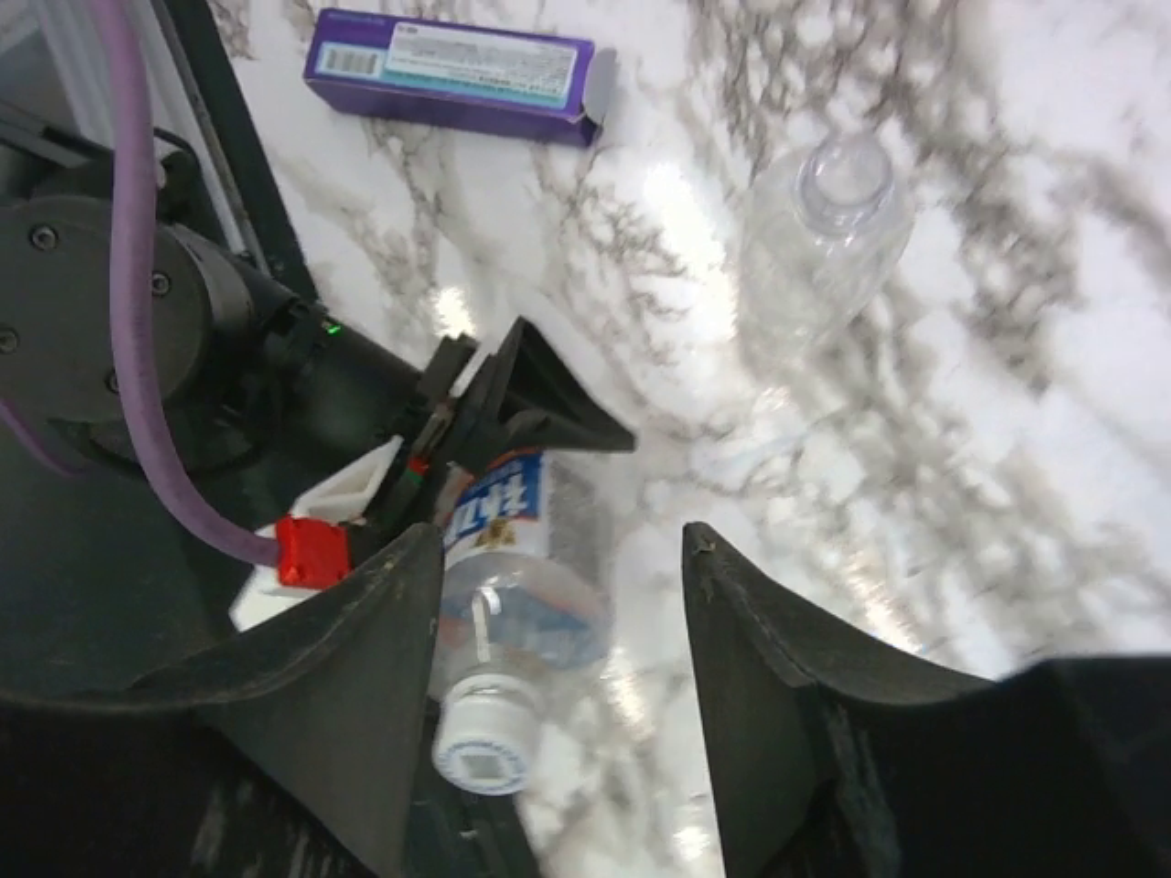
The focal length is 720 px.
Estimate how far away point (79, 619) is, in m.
0.513
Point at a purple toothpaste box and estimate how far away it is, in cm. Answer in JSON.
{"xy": [538, 86], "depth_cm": 42.0}
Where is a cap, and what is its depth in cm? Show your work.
Location: (489, 723)
Edges: (476, 793), (501, 673)
Span in pixels = √((501 - 476)² + (793 - 673)²) = 123 px
Physical span ≈ 3.5 cm
Depth = focal length · physical span / span in pixels = 720 · 3.5 / 123 = 20.5 cm
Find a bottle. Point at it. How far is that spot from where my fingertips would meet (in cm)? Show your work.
Where the fingertips would meet: pixel (560, 538), depth ≈ 14.9 cm
Bottle: pixel (526, 611), depth ≈ 22.5 cm
Forward = object depth - fingertip depth = 22.5 - 14.9 = 7.6 cm
Right of the fingertips ≈ -1.4 cm
Down from the fingertips ≈ 3.3 cm
Total distance = √(forward² + right² + down²) = √(7.6² + (-1.4)² + 3.3²) = 8.4 cm
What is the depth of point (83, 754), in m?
0.047
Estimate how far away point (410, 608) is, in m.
0.121
